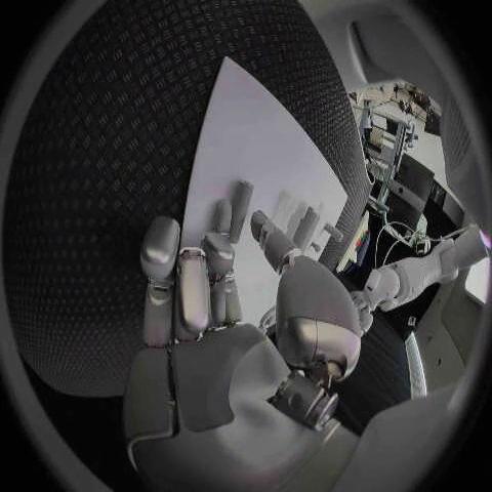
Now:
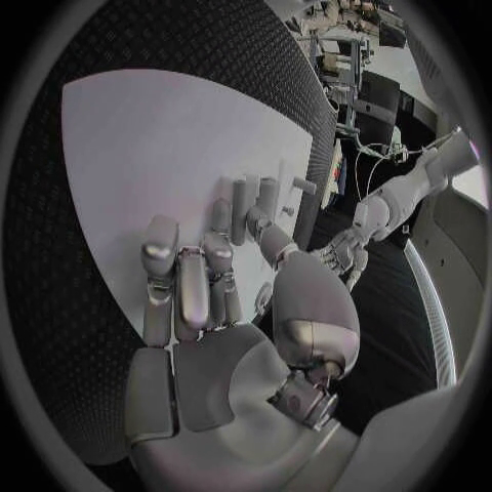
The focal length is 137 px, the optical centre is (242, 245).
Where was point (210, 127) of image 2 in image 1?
[289, 152]
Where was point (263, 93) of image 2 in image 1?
[323, 146]
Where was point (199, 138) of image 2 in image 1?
[281, 155]
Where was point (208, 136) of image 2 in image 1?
[286, 158]
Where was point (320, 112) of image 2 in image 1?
[357, 177]
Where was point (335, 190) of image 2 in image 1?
[354, 258]
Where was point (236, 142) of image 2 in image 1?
[299, 172]
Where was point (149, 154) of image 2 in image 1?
[254, 144]
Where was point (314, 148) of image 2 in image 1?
[346, 206]
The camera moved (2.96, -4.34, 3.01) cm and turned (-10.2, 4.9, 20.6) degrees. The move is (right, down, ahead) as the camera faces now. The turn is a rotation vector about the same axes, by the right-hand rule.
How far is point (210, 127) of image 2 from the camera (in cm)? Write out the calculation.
Same point in image 1: (289, 152)
Lens distortion: too large to triangulate
Estimated depth ~ 9.0 cm
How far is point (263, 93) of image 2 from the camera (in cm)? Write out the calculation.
Same point in image 1: (323, 146)
Lens distortion: too large to triangulate
Estimated depth ~ 11.8 cm
